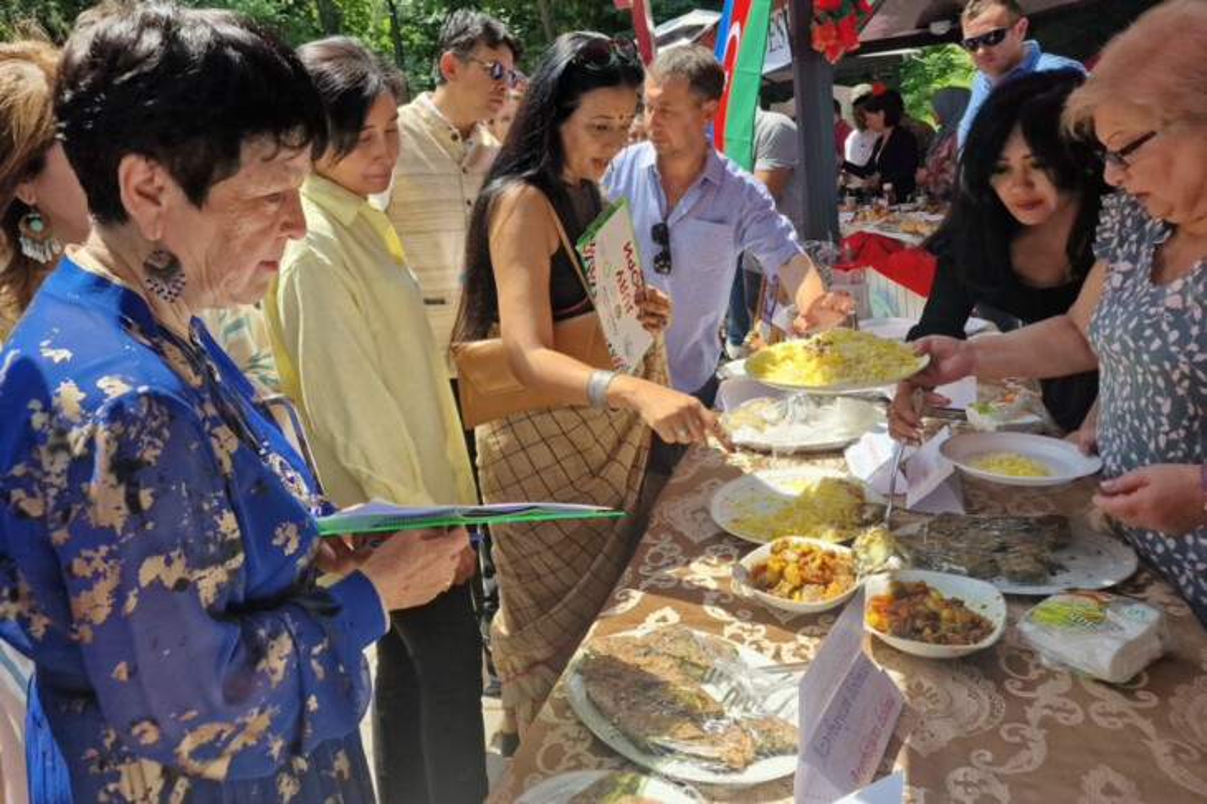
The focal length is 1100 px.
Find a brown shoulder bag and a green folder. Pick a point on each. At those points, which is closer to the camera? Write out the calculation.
Brown shoulder bag: pixel (495, 368), depth ≈ 185.2 cm
Green folder: pixel (448, 516), depth ≈ 109.7 cm
Compare the depths: 109.7 < 185.2
Closer to the camera: green folder
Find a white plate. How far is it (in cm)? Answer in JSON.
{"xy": [1077, 563], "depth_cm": 150.4}
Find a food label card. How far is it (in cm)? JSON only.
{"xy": [615, 283], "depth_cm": 187.3}
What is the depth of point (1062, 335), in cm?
190.5
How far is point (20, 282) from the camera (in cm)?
148.1
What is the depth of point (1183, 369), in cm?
150.4
